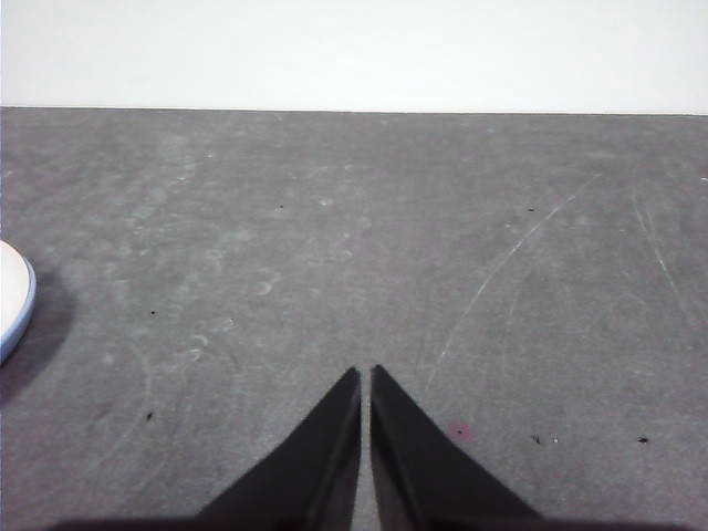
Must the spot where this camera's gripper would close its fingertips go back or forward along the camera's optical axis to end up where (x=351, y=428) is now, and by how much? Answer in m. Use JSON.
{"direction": "back", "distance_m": 0.025}

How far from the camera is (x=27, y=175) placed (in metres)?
0.513

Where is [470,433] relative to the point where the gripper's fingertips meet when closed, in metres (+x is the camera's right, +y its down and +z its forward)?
(0.053, 0.056, 0.129)

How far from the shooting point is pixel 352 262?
0.382 metres

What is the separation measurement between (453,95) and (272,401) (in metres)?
0.543

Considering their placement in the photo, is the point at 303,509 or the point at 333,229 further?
the point at 333,229

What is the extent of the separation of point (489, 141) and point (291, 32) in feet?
0.951

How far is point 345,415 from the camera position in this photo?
95mm

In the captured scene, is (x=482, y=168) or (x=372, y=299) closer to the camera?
(x=372, y=299)

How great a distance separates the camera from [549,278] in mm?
365

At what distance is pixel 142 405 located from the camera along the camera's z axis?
265mm

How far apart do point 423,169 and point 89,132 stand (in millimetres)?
417

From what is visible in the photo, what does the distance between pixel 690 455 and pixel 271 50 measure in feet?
2.050

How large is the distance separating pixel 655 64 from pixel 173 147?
62.0 cm

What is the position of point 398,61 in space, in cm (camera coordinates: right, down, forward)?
(4.8, -26.8, 66.2)

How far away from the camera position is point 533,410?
0.864 feet

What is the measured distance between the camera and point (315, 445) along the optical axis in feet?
0.278

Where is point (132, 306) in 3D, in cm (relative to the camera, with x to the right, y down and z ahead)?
(-15.4, 2.9, 33.4)

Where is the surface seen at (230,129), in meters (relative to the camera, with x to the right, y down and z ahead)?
(-0.167, -0.170, 0.633)

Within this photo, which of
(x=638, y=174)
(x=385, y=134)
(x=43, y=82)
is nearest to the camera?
(x=638, y=174)

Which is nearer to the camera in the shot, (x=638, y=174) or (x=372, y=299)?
(x=372, y=299)

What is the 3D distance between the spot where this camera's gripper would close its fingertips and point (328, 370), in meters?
0.169

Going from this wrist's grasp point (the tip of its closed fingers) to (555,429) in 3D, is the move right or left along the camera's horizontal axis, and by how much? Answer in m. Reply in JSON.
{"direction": "right", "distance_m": 0.096}

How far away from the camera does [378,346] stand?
0.304 metres

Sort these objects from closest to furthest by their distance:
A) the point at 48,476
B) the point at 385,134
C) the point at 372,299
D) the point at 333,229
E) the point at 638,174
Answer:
1. the point at 48,476
2. the point at 372,299
3. the point at 333,229
4. the point at 638,174
5. the point at 385,134

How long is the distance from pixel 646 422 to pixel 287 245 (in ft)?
0.890

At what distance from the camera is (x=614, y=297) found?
1.137 feet
